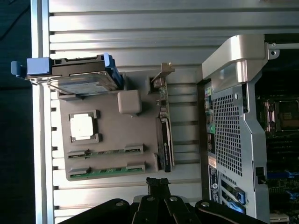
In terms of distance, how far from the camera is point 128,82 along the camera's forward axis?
1.212 feet

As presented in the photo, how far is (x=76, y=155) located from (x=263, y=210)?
304 millimetres

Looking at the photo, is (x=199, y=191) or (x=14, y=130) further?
(x=14, y=130)

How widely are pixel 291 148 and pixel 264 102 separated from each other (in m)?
0.108

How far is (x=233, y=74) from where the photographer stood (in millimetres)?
240

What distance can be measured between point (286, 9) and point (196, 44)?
0.216 meters

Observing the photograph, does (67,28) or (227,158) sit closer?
(227,158)

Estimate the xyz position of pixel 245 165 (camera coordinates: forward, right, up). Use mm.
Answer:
(230, 121, -65)

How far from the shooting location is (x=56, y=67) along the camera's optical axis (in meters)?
0.224

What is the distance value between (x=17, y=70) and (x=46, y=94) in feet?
0.574

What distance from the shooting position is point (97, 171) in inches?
14.04

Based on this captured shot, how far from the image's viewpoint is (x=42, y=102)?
38.1cm

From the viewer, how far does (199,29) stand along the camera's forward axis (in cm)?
39.3

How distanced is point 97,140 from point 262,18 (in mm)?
437

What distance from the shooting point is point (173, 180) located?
376mm

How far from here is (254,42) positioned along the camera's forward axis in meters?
0.217

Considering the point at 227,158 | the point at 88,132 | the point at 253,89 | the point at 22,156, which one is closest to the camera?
the point at 253,89

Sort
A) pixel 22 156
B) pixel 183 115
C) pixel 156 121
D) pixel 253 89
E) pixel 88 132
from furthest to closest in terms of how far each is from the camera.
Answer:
pixel 22 156, pixel 183 115, pixel 88 132, pixel 156 121, pixel 253 89

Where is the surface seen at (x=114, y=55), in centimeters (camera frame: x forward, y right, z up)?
(38.6, -7.1, 12.4)

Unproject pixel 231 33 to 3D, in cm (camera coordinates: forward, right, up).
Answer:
(39.4, 17.8, 17.5)

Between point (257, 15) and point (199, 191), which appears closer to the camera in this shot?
point (199, 191)

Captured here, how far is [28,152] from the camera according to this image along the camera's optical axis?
47.52 inches

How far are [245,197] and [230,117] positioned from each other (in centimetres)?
10.7
